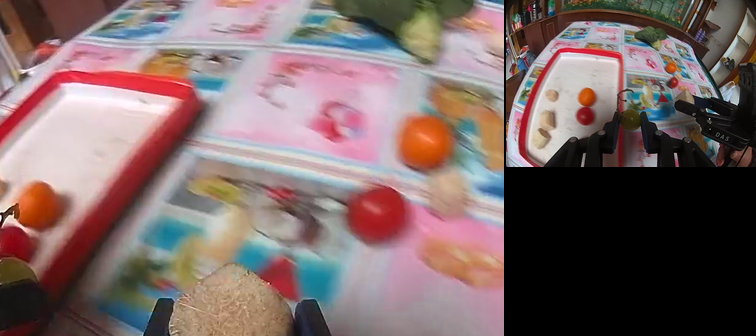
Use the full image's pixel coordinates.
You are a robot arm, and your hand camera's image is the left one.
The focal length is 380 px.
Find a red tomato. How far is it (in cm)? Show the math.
Pixel: (377, 211)
Edge pixels: (375, 186), (381, 244)
Span in pixels = sqrt((381 - 375)**2 + (244 - 186)**2) = 58 px
True span ~ 2.9 cm
Distance = focal length * true span / span in pixels = 380 * 2.9 / 58 = 19.0 cm
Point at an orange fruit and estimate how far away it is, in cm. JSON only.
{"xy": [425, 140], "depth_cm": 19.6}
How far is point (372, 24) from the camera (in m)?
0.345
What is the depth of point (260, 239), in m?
0.211
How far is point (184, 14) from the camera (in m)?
0.442
